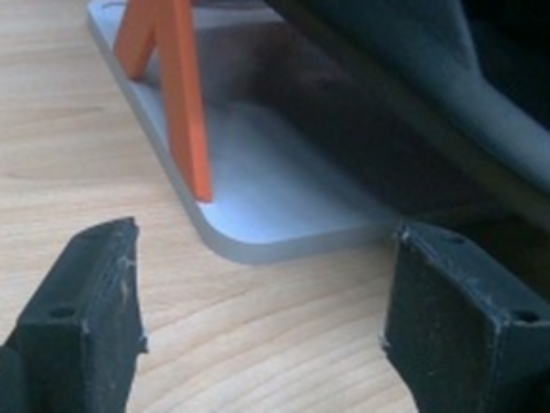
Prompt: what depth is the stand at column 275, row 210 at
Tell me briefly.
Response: Approximately 10.2 inches.

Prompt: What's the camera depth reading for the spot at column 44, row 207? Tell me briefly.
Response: It's roughly 9.6 inches from the lens.

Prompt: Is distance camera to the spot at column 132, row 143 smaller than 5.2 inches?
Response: No

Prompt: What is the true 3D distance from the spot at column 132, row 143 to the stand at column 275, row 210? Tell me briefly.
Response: Roughly 3.4 inches.

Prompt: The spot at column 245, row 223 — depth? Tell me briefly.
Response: Depth: 9.7 inches.

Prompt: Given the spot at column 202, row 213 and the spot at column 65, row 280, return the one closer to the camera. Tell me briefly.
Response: Going with the spot at column 65, row 280.

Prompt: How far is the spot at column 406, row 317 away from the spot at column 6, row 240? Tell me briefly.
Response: 7.1 inches or so.

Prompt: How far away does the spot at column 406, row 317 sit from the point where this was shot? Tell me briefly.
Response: 4.0 inches.

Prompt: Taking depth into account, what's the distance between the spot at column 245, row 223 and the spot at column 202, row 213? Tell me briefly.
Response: Looks like 0.7 inches.

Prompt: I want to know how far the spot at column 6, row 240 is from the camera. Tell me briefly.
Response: It's 8.9 inches away.

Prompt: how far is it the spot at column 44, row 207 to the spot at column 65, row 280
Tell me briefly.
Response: I'd say 7.0 inches.

